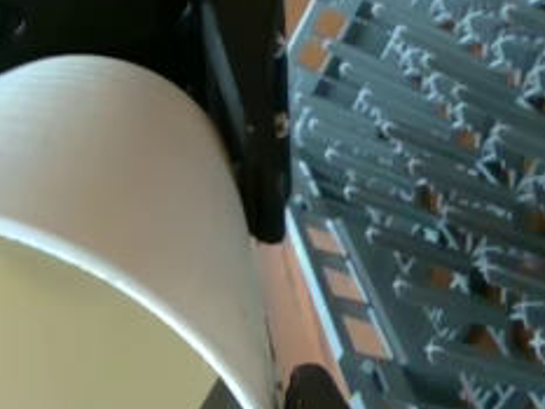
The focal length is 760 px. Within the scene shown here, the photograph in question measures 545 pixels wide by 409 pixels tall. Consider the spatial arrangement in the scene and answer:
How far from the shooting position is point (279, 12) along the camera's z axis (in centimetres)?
16.5

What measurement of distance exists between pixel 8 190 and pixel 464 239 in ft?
1.51

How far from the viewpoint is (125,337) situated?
12.8 cm

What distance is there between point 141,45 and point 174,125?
7.0cm

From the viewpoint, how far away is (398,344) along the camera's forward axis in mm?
474

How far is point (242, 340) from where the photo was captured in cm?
7.7

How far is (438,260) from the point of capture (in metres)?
0.50

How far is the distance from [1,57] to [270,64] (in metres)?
0.07

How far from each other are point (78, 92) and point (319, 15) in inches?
22.74

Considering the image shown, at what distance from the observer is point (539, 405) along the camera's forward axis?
0.42 meters

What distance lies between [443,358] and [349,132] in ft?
0.72

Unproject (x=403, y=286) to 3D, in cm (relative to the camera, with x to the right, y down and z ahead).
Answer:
(8.4, 5.1, 49.2)

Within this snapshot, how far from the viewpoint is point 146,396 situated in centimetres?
12.4

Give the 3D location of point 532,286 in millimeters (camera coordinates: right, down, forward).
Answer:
(141, 43, 417)

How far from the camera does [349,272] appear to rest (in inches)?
20.63

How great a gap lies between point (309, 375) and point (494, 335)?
0.40 metres

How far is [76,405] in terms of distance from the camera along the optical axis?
0.13 m

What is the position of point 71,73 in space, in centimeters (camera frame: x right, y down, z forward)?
(-3.2, -2.1, 12.0)
